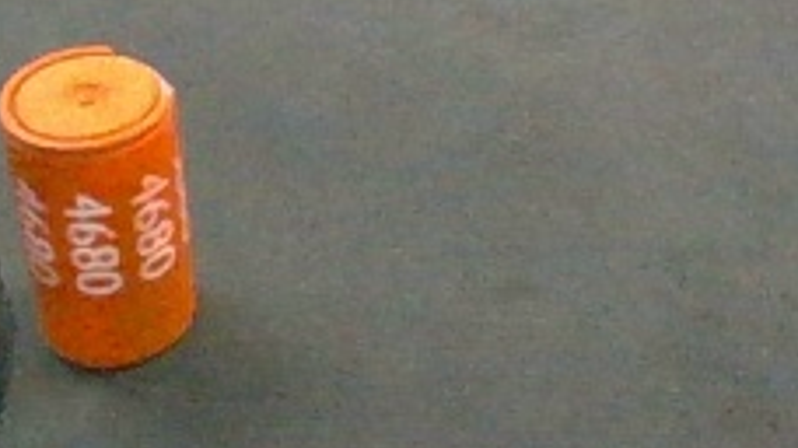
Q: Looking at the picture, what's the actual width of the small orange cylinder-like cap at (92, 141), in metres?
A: 0.043 metres.
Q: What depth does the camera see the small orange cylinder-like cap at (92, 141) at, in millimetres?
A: 356 millimetres.
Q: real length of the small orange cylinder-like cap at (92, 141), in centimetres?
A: 8.9 centimetres.
